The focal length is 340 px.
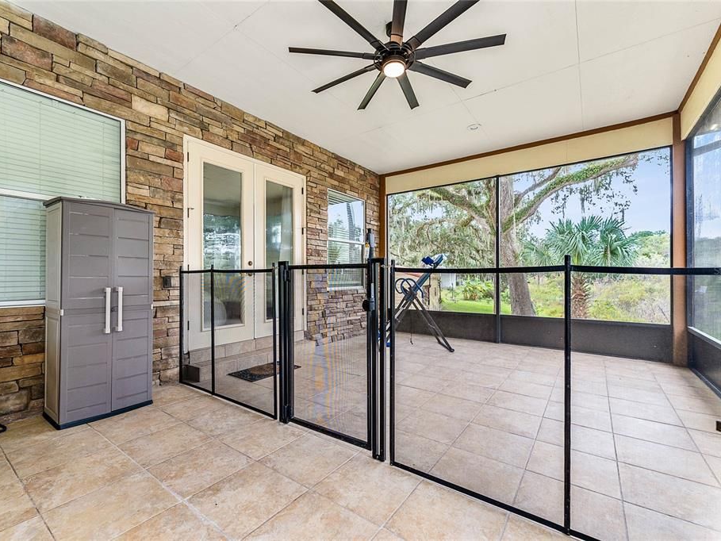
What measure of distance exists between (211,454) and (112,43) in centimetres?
339

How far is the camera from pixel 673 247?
418 centimetres

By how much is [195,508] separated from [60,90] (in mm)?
3203

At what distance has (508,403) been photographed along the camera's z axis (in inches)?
112

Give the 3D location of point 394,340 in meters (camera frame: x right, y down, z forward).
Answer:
(0.20, 0.42, 2.03)

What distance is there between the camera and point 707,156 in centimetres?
344

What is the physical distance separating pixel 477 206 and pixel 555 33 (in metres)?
3.01

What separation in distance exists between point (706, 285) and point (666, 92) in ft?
6.98

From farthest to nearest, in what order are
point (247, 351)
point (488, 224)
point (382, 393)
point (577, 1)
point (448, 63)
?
1. point (488, 224)
2. point (247, 351)
3. point (448, 63)
4. point (577, 1)
5. point (382, 393)

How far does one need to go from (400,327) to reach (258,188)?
288cm

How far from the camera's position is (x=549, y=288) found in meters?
2.57

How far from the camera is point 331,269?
2.50 metres

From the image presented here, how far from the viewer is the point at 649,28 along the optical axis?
2759 mm

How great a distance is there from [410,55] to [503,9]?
2.37 ft

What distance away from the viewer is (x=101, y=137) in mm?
2884

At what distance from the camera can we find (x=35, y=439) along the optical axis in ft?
7.17

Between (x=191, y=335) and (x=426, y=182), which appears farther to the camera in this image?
(x=426, y=182)

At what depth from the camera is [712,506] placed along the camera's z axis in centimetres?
165

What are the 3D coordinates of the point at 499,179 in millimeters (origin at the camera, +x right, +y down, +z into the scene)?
(2198, -1443, 5447)

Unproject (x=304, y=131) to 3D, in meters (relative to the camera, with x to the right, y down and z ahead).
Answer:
(-0.77, -1.92, 4.67)

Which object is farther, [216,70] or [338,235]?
[338,235]

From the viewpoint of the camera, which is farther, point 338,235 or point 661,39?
point 338,235

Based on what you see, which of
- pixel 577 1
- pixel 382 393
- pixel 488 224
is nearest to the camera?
pixel 382 393
